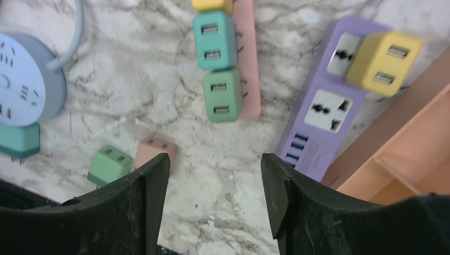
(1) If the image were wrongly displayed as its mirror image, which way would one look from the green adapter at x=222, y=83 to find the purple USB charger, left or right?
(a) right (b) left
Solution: b
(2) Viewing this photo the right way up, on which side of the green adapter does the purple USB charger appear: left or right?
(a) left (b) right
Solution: b
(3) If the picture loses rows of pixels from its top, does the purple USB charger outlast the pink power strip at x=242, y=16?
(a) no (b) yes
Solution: b
